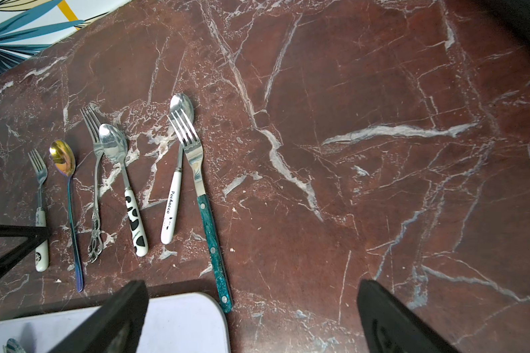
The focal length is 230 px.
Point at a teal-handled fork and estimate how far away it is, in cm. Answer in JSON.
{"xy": [183, 127], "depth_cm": 28.7}
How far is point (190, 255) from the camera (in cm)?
26.0
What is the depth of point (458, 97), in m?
0.21
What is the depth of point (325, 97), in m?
0.25
